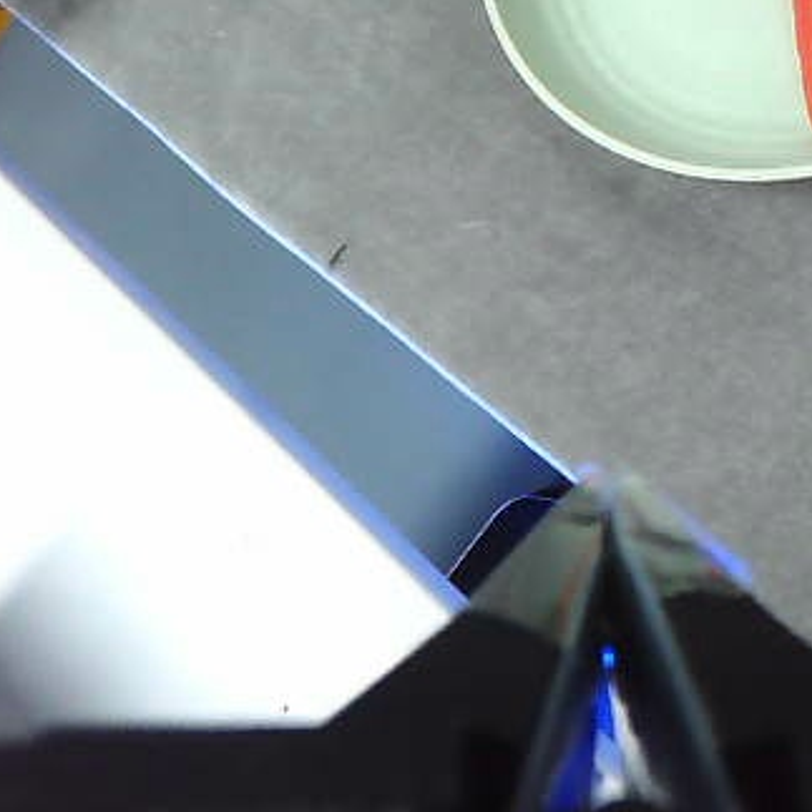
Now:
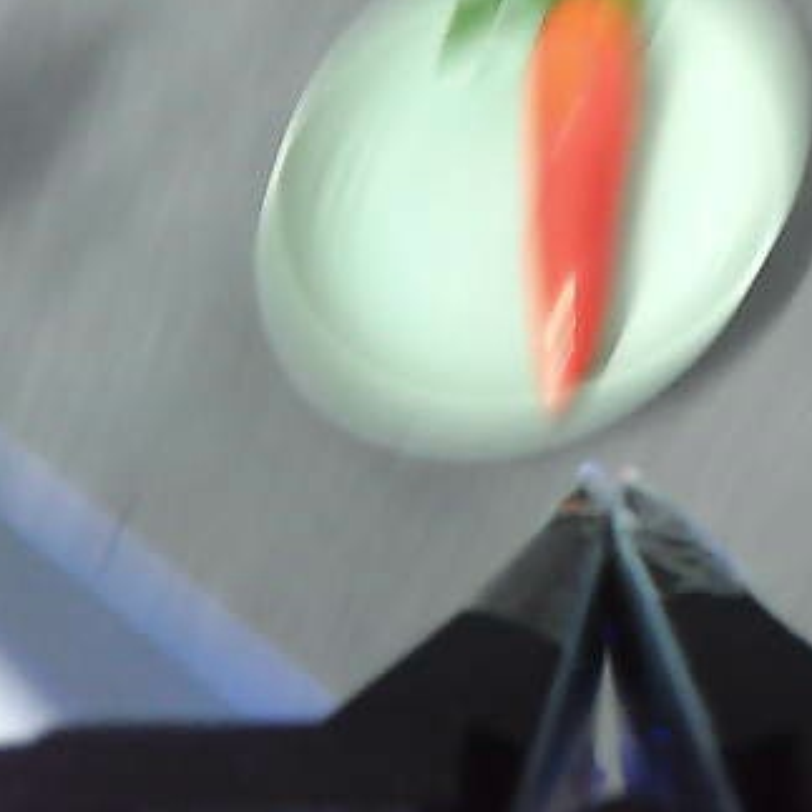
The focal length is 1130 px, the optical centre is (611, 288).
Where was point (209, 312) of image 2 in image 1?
[423, 22]
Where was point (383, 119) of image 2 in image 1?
out of view
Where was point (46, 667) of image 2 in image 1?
[274, 391]
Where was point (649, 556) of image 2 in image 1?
on the gripper
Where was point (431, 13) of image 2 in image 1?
out of view
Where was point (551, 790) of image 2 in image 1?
on the gripper
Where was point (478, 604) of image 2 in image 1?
on the gripper
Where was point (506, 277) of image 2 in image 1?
out of view
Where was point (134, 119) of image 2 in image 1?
out of view
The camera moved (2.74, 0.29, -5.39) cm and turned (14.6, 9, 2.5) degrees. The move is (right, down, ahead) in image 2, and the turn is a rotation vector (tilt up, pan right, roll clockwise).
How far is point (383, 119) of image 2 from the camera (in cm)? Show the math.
Same point in image 1: out of view, so can't triangulate
Estimated depth: about 47.5 cm
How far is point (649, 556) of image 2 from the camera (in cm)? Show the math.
Same point in image 1: it moves with the camera, so can't triangulate
Estimated depth: about 10.8 cm
